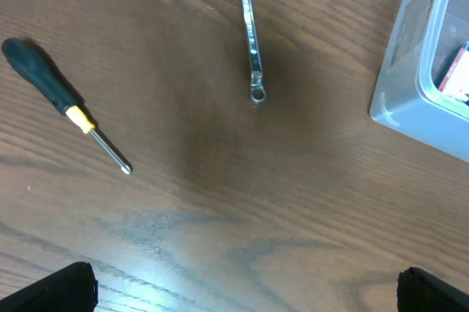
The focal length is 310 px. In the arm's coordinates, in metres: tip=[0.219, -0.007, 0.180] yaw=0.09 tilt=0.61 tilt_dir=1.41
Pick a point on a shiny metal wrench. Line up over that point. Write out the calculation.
Shiny metal wrench: pixel (257, 91)
Spot straight below the gripper: (209, 236)
Offset right in the image ≈ 0.044 m
Offset up in the image ≈ 0.139 m
Image right, in the arm's axes = (cos(yaw), sin(yaw)) = (cos(0.09), sin(0.09)) = (0.996, 0.090)
Image up, in the arm's axes = (-sin(yaw), cos(yaw)) = (-0.090, 0.996)
Move = offset right * image right + offset up * image up = 0.044 * (0.996, 0.090) + 0.139 * (-0.090, 0.996) = (0.031, 0.142) m
Goal = tip + move = (0.219, -0.007) + (0.031, 0.142) = (0.250, 0.135) m
Distance to move = sqrt(0.031^2 + 0.142^2) = 0.145 m
Lined up already (within 0.02 m)? 0.145 >= 0.02, so no
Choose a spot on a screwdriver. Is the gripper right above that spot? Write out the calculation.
Screwdriver: pixel (26, 58)
Spot straight below the gripper: (209, 236)
Offset right in the image ≈ -0.157 m
Offset up in the image ≈ 0.148 m
Image right, in the arm's axes = (cos(yaw), sin(yaw)) = (cos(0.09), sin(0.09)) = (0.996, 0.090)
Image up, in the arm's axes = (-sin(yaw), cos(yaw)) = (-0.090, 0.996)
Move = offset right * image right + offset up * image up = -0.157 * (0.996, 0.090) + 0.148 * (-0.090, 0.996) = (-0.170, 0.133) m
Goal = tip + move = (0.219, -0.007) + (-0.170, 0.133) = (0.049, 0.126) m
Distance to move = sqrt((-0.170)^2 + 0.133^2) = 0.216 m
Lined up (within 0.02 m)? 0.216 >= 0.02, so no
